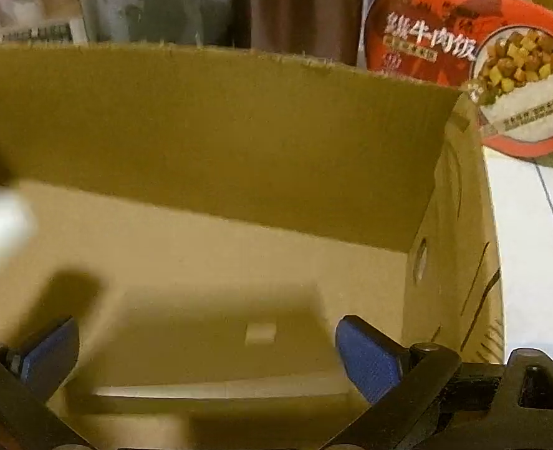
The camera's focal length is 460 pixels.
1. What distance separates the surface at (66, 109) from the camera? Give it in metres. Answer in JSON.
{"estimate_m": 0.264}
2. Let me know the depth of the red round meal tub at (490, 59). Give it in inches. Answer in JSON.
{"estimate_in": 13.3}
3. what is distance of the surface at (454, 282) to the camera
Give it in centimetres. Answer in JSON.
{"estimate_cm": 16.7}
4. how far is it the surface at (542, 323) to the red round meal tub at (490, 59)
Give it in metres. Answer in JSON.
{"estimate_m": 0.208}
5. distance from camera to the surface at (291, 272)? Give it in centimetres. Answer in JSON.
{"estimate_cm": 29.2}
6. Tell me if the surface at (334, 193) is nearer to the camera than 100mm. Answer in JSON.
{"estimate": false}
